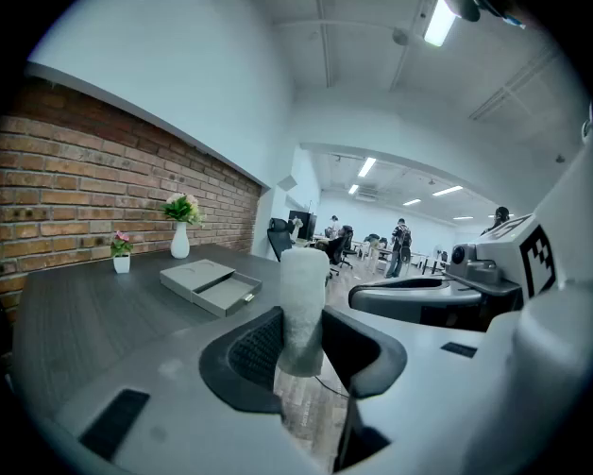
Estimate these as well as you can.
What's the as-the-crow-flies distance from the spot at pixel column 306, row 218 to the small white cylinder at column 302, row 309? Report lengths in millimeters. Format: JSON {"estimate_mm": 2231}
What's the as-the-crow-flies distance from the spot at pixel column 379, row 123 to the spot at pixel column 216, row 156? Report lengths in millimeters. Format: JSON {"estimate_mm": 1984}
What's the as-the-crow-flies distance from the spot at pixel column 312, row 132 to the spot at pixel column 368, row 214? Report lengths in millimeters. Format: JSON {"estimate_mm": 4345}
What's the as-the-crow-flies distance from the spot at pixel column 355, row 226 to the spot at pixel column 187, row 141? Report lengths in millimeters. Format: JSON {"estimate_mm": 5420}
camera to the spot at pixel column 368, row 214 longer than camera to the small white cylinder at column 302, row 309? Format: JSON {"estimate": true}
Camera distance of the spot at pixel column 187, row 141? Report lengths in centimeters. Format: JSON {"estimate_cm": 61.7}
